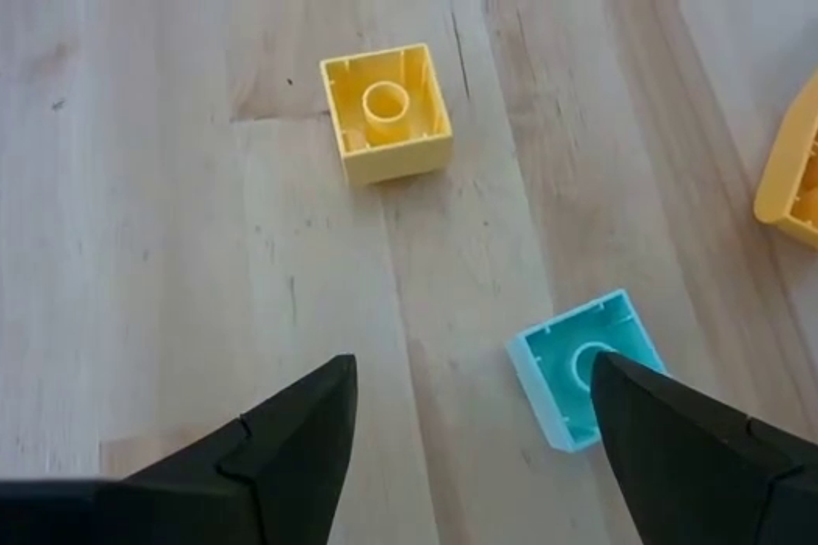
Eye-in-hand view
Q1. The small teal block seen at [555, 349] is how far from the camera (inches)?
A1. About 5.1 inches

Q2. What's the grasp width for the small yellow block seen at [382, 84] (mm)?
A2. About 31 millimetres

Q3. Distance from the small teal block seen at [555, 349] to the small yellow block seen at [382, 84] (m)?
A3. About 0.087 metres

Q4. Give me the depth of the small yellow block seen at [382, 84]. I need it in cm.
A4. About 14.2 centimetres

